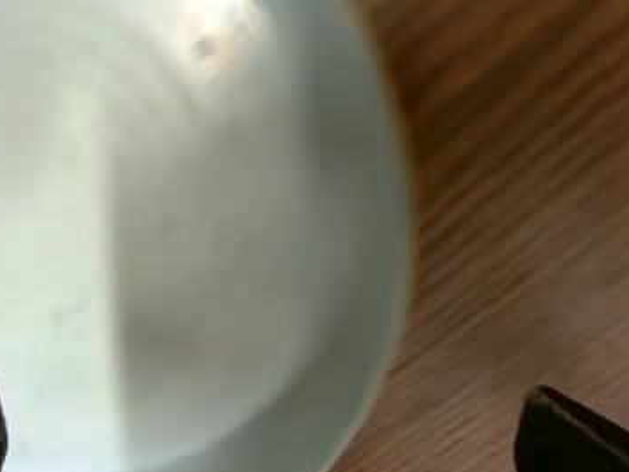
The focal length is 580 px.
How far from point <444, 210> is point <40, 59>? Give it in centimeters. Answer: 9.4 centimeters
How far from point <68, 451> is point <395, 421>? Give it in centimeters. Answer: 8.6 centimeters
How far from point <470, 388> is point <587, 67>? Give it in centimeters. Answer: 7.8 centimeters
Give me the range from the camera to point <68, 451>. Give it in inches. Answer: 5.9 inches
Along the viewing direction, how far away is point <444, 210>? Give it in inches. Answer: 5.3 inches
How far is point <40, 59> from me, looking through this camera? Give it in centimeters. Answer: 11.6 centimeters
